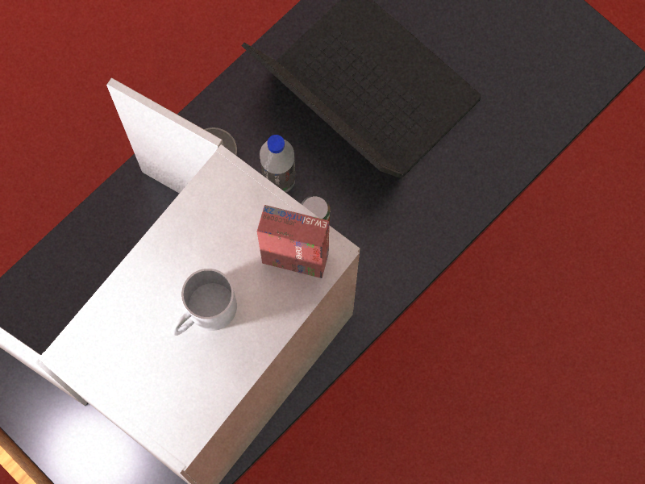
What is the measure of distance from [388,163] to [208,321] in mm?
650

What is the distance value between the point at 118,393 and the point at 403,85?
35.35 inches

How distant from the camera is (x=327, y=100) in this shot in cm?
246.5

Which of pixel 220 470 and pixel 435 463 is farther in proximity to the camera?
pixel 435 463

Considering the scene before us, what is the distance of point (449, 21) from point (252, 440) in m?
0.89

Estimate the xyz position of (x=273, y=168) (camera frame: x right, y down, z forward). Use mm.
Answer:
(-86, -129, 2295)

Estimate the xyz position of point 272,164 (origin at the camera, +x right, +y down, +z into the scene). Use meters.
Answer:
(-0.089, -0.136, 2.288)

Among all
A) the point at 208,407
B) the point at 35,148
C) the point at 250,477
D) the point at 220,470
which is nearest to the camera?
the point at 208,407

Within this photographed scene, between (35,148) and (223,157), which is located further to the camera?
(35,148)

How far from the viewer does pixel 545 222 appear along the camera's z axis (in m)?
3.38

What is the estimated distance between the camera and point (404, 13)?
2.53 m

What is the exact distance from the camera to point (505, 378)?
3.27m

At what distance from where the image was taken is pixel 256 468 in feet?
10.53

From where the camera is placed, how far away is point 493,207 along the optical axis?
2.42 m

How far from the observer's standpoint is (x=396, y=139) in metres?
2.44

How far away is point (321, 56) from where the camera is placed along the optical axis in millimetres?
2488

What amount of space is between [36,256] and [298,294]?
0.67 meters
